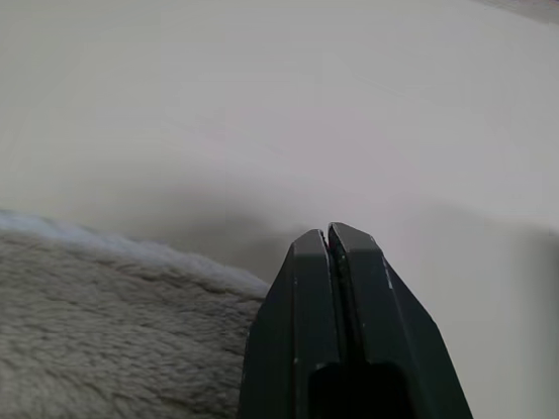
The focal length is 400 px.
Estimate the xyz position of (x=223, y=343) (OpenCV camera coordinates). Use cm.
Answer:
(-1.1, 2.7, 8.0)

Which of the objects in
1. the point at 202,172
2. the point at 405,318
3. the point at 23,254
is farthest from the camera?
the point at 202,172

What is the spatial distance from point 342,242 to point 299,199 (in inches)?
1.63

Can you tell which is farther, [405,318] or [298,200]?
[298,200]

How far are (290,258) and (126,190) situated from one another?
1.90 inches

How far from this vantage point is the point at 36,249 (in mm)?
88

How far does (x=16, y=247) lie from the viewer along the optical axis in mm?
86

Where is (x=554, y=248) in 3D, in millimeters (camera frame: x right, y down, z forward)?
(95, 14, 135)

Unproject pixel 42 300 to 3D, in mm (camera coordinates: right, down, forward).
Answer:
(-46, 18, 78)

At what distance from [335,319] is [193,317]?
0.110ft

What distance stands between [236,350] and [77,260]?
0.134 ft

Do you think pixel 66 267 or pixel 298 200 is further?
pixel 298 200

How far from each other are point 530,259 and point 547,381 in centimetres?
4.2

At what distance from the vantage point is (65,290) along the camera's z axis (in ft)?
0.264

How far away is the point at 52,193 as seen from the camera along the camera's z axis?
9.0 cm

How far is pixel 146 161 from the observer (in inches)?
4.48

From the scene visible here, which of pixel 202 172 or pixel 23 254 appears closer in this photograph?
pixel 23 254

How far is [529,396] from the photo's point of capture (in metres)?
0.096

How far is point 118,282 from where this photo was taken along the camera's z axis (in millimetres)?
84

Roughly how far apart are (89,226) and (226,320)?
0.115 ft

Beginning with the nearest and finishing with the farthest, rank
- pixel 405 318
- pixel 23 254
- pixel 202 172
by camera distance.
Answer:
1. pixel 405 318
2. pixel 23 254
3. pixel 202 172

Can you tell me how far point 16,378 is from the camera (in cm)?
6.6

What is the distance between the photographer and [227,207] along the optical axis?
0.106 m
